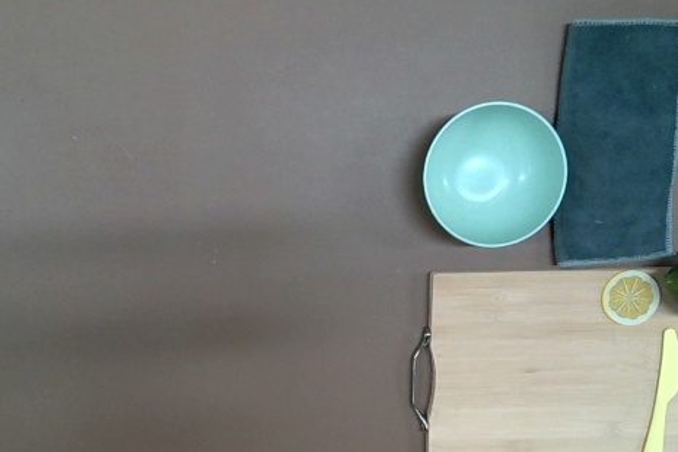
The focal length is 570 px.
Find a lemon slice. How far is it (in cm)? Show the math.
Position in the image: (632, 292)
Endpoints: (602, 297), (659, 297)
Span in the image = 659 - 602 = 57 px
True span: about 5.8 cm
Depth = focal length * true span / span in the image = 570 * 5.8 / 57 = 58.0 cm
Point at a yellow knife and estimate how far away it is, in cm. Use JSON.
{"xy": [671, 360], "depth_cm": 59.0}
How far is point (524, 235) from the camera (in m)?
0.532
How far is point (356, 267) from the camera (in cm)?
58.8
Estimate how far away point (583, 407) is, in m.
0.602
